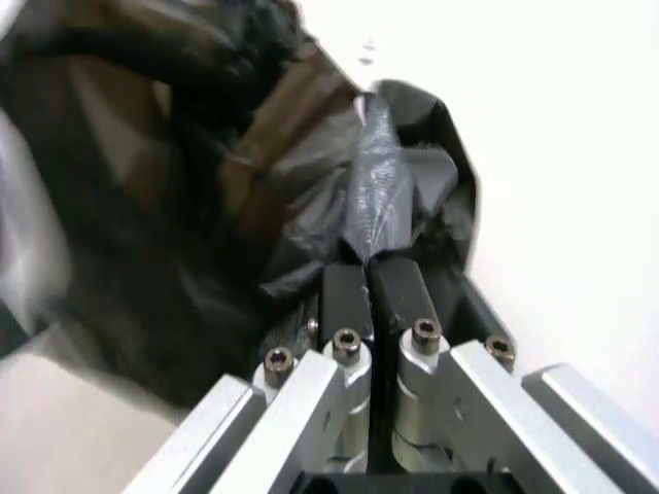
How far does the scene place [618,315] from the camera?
0.34 m

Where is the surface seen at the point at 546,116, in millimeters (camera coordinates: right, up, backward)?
(236, 106, -358)

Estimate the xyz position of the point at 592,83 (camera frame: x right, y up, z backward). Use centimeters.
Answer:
(28.1, 13.0, -35.1)

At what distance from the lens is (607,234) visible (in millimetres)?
345

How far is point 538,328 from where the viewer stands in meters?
0.35

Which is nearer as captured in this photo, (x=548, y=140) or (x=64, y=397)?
(x=548, y=140)

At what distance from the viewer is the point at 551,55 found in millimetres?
359

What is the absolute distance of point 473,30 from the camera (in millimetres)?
374

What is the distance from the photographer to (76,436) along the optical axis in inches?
17.67

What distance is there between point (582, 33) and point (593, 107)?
0.201 feet

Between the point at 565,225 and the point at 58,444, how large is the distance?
668 mm

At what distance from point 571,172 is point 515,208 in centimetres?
6.3

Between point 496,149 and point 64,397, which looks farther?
point 64,397

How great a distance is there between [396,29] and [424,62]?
0.146 ft

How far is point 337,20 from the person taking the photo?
40.2 cm

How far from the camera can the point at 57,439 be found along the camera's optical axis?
454 millimetres

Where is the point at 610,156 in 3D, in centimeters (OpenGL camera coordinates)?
(29.5, 7.1, -34.6)

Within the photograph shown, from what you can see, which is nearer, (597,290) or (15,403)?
(597,290)

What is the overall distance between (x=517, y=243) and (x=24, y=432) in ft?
2.19

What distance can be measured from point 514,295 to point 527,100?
0.16 meters

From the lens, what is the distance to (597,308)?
34.4 cm
